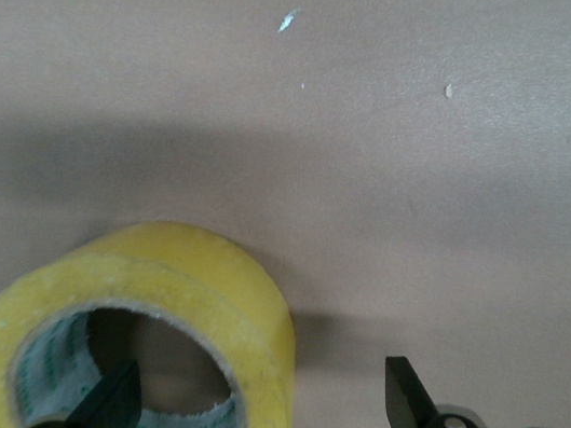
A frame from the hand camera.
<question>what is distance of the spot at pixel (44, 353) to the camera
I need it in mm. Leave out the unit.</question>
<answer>153</answer>
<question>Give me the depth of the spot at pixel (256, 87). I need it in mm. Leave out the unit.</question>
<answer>149</answer>
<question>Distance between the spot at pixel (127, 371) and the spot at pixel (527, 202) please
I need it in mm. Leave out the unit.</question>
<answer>154</answer>
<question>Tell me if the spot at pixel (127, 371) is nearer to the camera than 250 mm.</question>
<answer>yes</answer>
